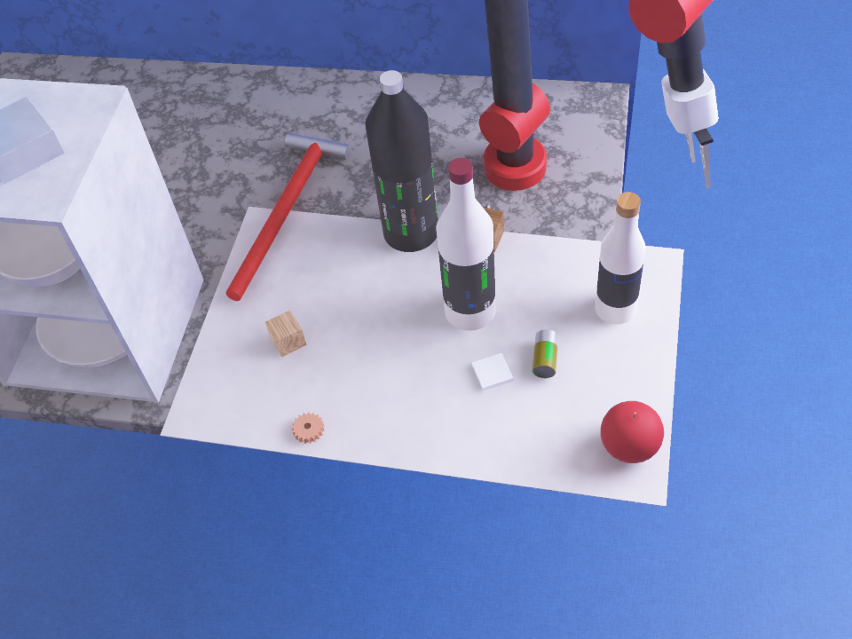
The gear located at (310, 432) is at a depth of 143 cm.
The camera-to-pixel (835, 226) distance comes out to 270 cm.
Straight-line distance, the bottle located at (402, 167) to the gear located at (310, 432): 39 cm.
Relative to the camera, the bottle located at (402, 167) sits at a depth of 147 cm.
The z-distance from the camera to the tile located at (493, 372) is 147 cm.
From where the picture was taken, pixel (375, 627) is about 217 cm away.
